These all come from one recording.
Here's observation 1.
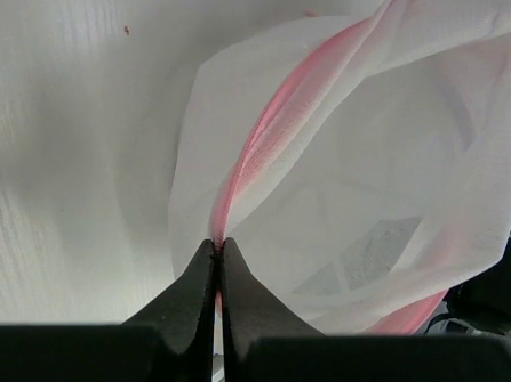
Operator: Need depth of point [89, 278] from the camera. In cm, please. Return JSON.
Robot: {"answer_cm": 20.4}
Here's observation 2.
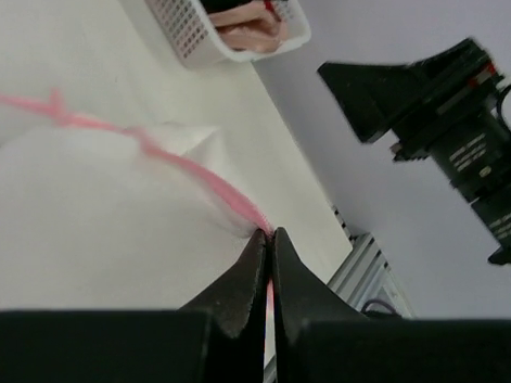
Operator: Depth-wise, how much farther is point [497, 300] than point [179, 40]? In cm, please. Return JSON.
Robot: {"answer_cm": 16.1}
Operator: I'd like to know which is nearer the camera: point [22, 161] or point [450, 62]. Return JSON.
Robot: {"answer": "point [450, 62]"}
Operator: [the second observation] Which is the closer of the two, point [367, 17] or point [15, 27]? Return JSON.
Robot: {"answer": "point [15, 27]"}
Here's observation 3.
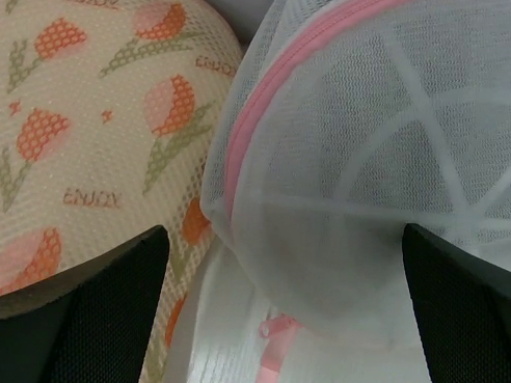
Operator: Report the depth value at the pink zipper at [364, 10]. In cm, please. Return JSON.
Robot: {"answer_cm": 11.2}
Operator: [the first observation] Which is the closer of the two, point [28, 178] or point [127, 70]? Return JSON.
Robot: {"answer": "point [28, 178]"}
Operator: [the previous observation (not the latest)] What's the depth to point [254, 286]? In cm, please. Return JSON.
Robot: {"answer_cm": 9.5}
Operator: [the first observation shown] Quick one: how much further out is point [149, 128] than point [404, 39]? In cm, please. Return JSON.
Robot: {"answer_cm": 3.8}
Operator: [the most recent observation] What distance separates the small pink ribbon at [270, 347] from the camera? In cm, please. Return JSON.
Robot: {"answer_cm": 20.6}
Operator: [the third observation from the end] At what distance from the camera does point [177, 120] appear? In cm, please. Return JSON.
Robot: {"answer_cm": 22.7}
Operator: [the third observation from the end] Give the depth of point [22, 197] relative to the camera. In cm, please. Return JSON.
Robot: {"answer_cm": 17.1}
